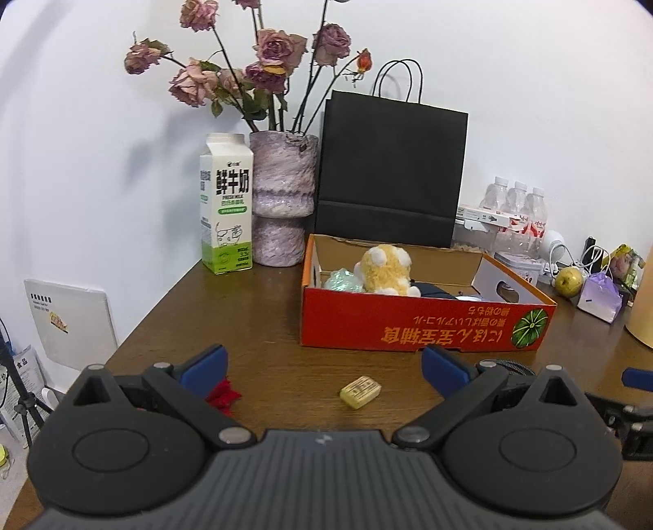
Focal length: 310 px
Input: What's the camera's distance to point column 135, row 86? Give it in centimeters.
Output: 50.3 cm
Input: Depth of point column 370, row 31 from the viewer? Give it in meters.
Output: 0.488 m
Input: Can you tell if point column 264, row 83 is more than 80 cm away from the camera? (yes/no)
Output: no
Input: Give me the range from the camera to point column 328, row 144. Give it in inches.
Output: 18.9 in
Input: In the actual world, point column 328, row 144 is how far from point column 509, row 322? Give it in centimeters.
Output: 38.6 cm
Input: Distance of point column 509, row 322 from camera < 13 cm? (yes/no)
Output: no
